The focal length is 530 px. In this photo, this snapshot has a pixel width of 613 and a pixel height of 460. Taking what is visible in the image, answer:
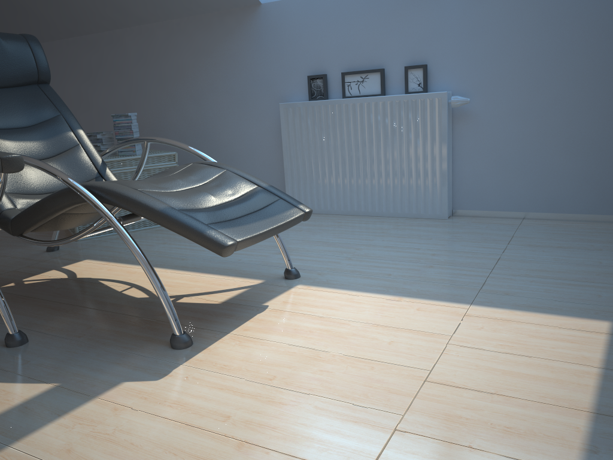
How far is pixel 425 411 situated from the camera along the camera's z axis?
1.34m

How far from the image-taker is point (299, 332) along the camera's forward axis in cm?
186

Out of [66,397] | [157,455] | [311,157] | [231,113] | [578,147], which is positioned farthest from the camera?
[231,113]

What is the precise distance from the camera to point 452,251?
2712mm

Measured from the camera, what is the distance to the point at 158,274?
2649 millimetres

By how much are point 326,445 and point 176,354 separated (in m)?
0.71

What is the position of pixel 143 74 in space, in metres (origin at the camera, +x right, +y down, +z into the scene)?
(-1.38, -1.32, 4.50)

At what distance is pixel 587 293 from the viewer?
2.04 m

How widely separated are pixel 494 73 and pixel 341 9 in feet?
3.62

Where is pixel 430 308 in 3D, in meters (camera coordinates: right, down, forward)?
(0.47, 0.30, 1.99)

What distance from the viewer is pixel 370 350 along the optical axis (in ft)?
5.57

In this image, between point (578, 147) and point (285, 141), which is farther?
point (285, 141)

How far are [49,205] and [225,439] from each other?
1246mm

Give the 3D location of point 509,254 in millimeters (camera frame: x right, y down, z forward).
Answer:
(989, 121, 2590)

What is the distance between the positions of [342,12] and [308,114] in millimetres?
705

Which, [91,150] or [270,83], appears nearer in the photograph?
[91,150]

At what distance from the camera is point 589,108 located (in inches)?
118

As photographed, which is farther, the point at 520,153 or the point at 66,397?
the point at 520,153

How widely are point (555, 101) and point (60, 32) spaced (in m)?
4.13

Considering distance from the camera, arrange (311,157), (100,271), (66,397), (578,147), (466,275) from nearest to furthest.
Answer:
(66,397), (466,275), (100,271), (578,147), (311,157)

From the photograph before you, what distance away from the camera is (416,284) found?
2260 millimetres

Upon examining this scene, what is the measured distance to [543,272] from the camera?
2312 millimetres

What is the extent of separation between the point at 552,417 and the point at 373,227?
2.11 meters
